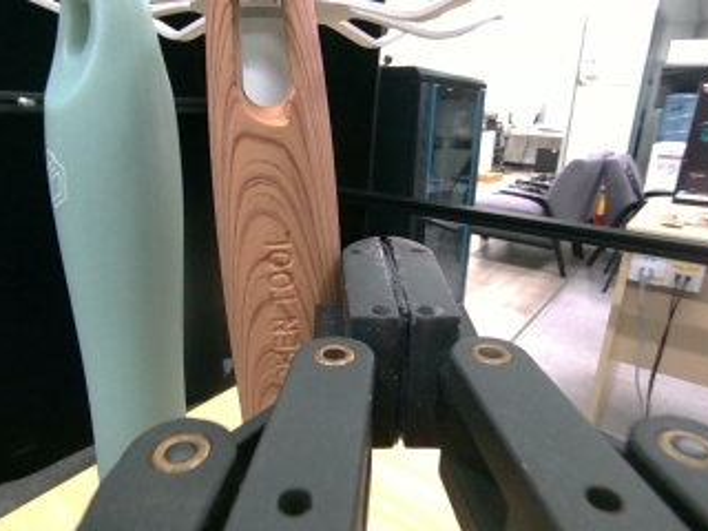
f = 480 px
1. please estimate depth for the spot at pixel [633, 346]
Use cm.
about 143 cm
2. Taking 13 cm as the threshold, is the spot at pixel [554, 401] beyond it from the camera? (yes/no)
no
3. what is distance of the spot at pixel [479, 308] to the camera
Use cm.
about 266 cm
4. Tell me how far into the scene the spot at pixel [618, 25] sits, measured from the camera. Use cm.
about 426 cm
5. I'd like the distance from the camera to the spot at pixel [695, 228]. Use cm.
about 129 cm
6. What's the depth to the spot at pixel [667, 167]? Use cm.
about 409 cm
7. For this image, determine the depth of the spot at pixel [642, 394]. Use cm.
about 189 cm
8. Distance between the spot at pixel [618, 25] and the spot at pixel [642, 394] please
Use cm.
about 377 cm
